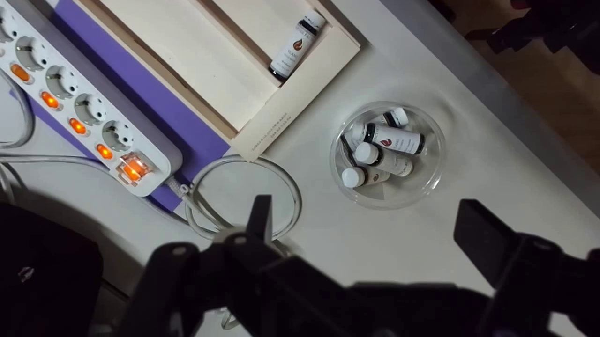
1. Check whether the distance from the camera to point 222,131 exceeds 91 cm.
nope
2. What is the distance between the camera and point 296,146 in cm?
43.6 cm
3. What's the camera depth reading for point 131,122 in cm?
40.9 cm
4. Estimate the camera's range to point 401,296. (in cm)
9.2 cm
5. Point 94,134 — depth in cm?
41.9 cm
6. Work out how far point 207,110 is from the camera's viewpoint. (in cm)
42.1 cm
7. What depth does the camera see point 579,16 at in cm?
35.5 cm
